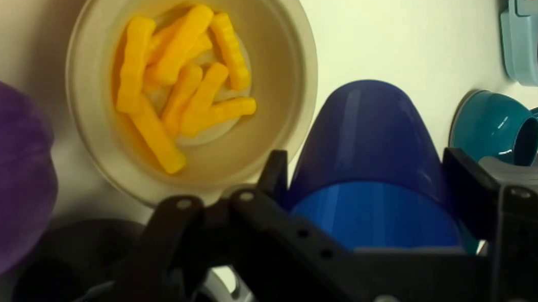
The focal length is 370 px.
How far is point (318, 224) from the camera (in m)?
0.12
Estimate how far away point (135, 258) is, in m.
0.09
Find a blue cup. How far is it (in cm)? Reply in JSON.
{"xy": [495, 129], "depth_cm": 42.4}
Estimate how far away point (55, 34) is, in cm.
19.1
